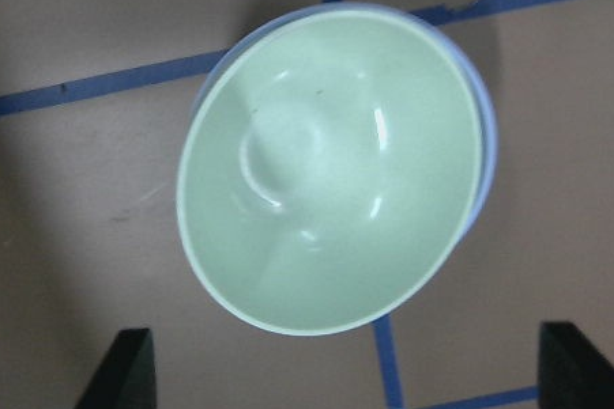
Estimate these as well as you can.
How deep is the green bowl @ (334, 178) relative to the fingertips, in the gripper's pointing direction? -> 0.16 m
